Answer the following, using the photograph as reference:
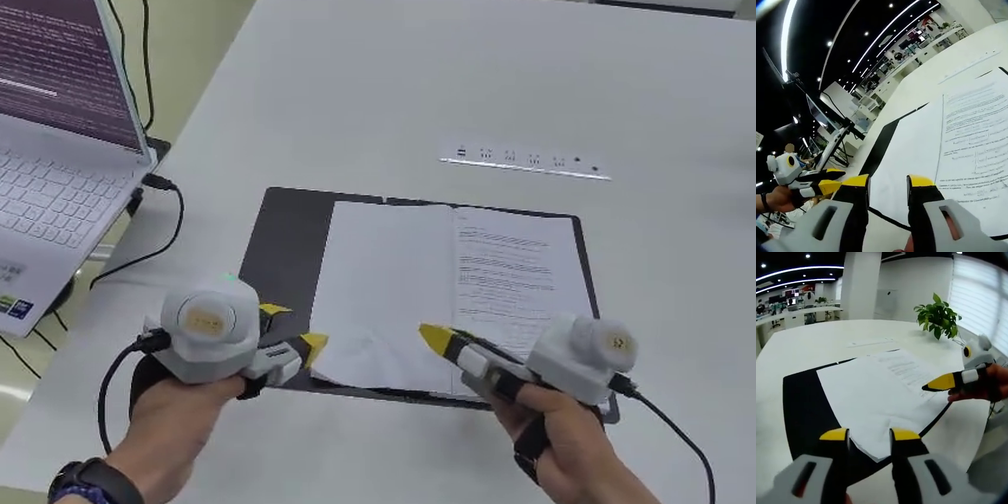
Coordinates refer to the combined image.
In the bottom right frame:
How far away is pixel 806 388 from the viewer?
0.817 ft

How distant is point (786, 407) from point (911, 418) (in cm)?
28.0

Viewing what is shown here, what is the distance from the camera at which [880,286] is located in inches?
114.42

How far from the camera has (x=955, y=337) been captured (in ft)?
4.350

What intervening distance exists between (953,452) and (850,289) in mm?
2962

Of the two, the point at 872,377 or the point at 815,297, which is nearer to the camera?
the point at 872,377

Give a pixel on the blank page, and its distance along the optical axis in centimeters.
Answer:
(869, 397), 26.4 centimeters

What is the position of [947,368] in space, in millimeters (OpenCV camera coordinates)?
(307, -44, 479)

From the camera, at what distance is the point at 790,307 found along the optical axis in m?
2.246

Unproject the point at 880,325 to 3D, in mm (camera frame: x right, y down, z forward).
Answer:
(-7, -429, 899)

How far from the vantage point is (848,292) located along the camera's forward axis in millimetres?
2121

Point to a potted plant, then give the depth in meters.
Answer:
(939, 314), 0.736 meters

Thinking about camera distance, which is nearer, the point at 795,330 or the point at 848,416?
the point at 848,416

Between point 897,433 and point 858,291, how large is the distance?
2979 mm

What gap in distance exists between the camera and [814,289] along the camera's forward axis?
4.749 meters

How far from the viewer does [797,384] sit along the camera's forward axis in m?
0.251

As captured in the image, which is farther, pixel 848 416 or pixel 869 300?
pixel 869 300

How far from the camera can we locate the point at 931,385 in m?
0.200

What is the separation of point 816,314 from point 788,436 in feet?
16.661
